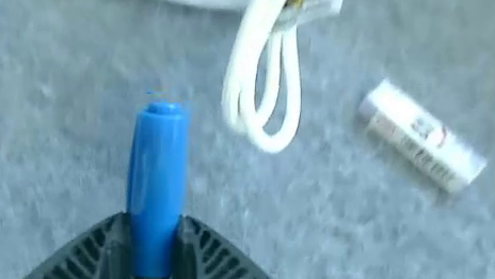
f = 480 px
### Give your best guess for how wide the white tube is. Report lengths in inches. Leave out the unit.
0.9

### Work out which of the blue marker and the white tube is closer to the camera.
blue marker

